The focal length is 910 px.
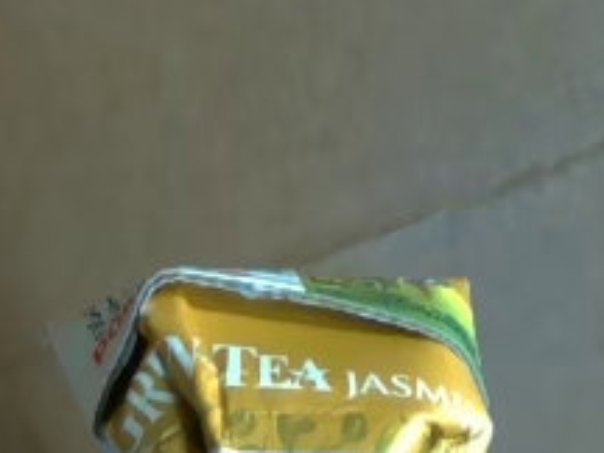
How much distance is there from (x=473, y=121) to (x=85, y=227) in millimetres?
118

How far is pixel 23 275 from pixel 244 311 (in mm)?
205

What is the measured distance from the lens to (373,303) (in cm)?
9.8

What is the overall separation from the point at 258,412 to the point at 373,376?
0.013 meters

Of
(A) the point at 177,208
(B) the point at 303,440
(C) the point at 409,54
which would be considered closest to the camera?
(B) the point at 303,440

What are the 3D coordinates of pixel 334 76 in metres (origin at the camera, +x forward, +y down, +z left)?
(0.246, -0.041, -0.009)

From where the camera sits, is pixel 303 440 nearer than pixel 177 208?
Yes

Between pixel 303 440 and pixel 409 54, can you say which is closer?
pixel 303 440

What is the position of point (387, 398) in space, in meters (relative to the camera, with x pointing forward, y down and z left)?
(0.088, 0.017, -0.008)

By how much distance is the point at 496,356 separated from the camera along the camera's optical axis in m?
0.253

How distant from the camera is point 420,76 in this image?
0.791ft

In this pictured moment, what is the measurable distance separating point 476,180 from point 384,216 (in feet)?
0.088

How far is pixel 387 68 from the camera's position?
0.243 m

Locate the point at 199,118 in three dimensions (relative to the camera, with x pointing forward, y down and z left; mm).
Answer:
(257, -31, 29)

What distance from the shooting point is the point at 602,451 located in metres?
0.253

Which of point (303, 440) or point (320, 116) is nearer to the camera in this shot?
point (303, 440)

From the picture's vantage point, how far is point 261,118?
0.830ft

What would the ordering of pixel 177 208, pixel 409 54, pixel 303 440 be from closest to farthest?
pixel 303 440 < pixel 409 54 < pixel 177 208

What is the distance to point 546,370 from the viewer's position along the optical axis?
0.251 meters

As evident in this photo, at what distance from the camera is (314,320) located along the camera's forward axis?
3.66 inches

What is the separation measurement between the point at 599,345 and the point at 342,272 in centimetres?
7.2

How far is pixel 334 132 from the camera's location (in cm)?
24.9

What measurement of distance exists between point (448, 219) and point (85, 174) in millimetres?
107
